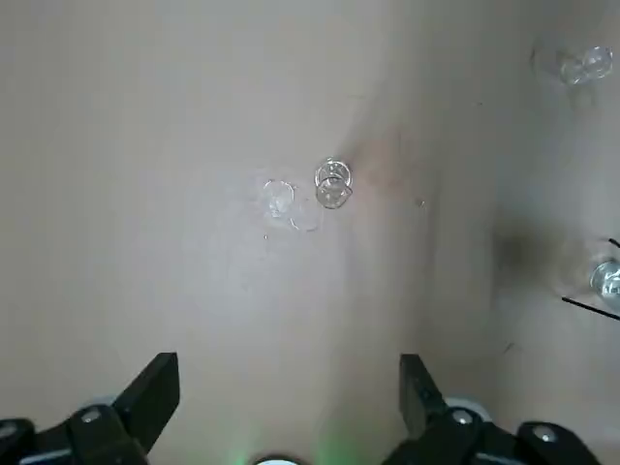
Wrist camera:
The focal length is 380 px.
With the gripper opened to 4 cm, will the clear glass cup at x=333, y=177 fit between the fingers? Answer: No
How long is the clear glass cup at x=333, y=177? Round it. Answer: About 8 cm
